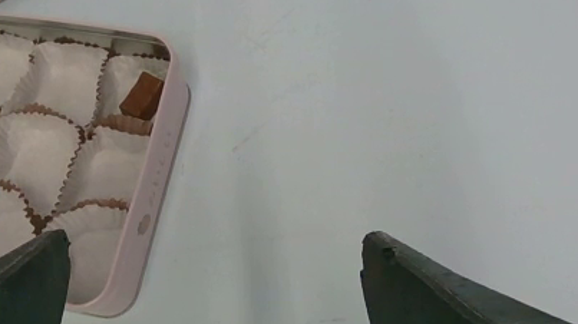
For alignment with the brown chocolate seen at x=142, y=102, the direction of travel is left.
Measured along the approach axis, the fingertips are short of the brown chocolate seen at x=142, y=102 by 0.201m.
